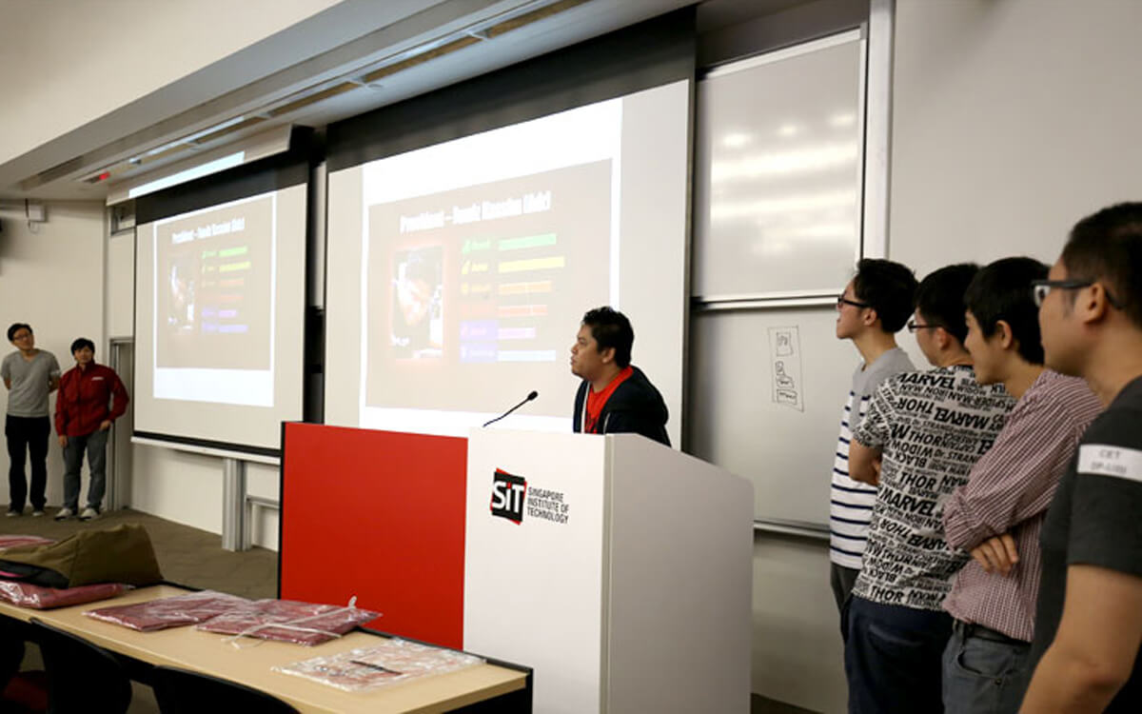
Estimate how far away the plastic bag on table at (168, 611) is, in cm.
208.6
